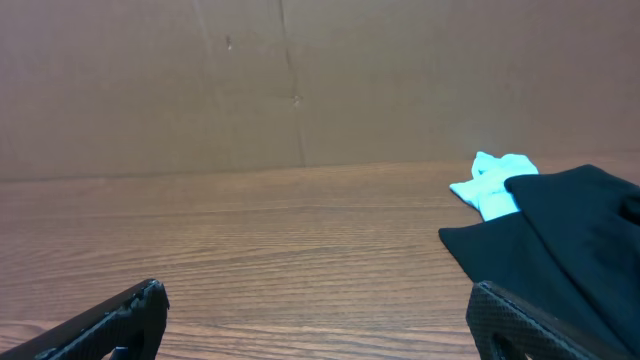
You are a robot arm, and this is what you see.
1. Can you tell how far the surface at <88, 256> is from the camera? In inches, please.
around 17.6 in
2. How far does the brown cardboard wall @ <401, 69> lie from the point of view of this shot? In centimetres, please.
around 54.5 cm
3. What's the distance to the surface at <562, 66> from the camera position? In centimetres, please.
around 51.8 cm
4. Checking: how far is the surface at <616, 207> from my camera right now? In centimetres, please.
around 39.1 cm
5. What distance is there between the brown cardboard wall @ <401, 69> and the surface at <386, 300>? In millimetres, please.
around 385 mm
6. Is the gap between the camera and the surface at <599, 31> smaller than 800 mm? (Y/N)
Y
